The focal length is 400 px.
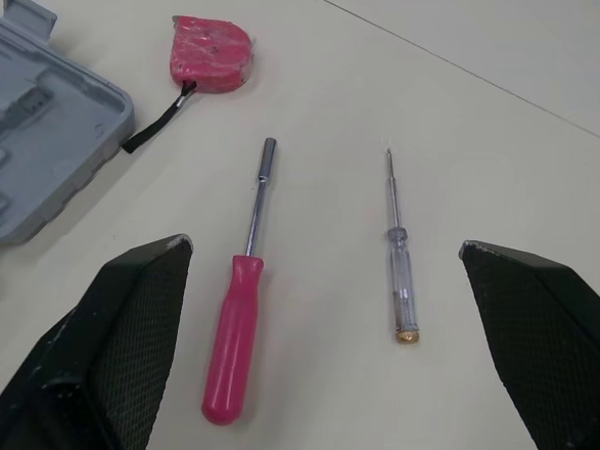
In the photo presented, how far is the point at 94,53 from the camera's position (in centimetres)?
27.6

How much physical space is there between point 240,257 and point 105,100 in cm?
14.1

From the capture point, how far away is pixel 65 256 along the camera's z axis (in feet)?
0.736

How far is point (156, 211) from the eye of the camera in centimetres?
24.1

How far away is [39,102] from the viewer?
0.828 ft

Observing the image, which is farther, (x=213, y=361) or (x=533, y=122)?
(x=533, y=122)

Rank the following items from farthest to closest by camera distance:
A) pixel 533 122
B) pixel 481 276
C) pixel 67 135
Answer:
pixel 533 122 → pixel 67 135 → pixel 481 276

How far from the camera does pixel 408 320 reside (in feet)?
0.730

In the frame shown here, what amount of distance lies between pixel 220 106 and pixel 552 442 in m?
0.257

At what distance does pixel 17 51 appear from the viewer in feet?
0.857

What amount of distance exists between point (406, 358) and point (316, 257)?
0.247 ft

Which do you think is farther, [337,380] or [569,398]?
[337,380]

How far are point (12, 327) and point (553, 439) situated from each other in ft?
0.784

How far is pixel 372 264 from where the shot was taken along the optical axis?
9.52 inches

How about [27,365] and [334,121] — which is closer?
[27,365]

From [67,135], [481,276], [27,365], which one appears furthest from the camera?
[67,135]

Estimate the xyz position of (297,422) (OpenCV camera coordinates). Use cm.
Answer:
(-0.1, 10.0, 20.4)

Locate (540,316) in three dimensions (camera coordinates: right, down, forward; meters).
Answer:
(0.043, 0.016, 0.071)

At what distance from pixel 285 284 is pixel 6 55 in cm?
23.6

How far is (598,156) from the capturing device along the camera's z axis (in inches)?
11.54

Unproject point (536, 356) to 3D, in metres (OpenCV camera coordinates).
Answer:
(0.043, 0.024, 0.073)

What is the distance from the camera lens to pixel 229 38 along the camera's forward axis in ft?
0.932

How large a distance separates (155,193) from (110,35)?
133 millimetres
